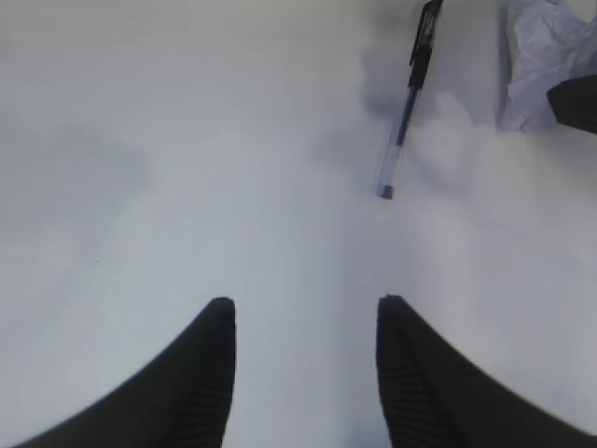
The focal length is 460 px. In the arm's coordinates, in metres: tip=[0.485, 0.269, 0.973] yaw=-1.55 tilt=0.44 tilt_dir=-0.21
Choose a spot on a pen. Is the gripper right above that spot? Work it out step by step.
Pen: at (425, 32)
Spot straight below the gripper: (272, 272)
Offset right in the picture ≈ 0.108 m
Offset up in the picture ≈ 0.173 m
Picture right, in the arm's axes = (cos(yaw), sin(yaw)) = (cos(-1.55), sin(-1.55)) = (0.021, -1.000)
Picture up, in the arm's axes = (-sin(yaw), cos(yaw)) = (1.000, 0.021)
Move = offset right * picture right + offset up * picture up = 0.108 * (0.021, -1.000) + 0.173 * (1.000, 0.021) = (0.175, -0.104) m
Goal = tip + move = (0.485, 0.269) + (0.175, -0.104) = (0.660, 0.165) m
Length of the move = sqrt(0.175^2 + (-0.104)^2) = 0.204 m
Lined up (within 0.02 m)? 0.204 >= 0.02, so no
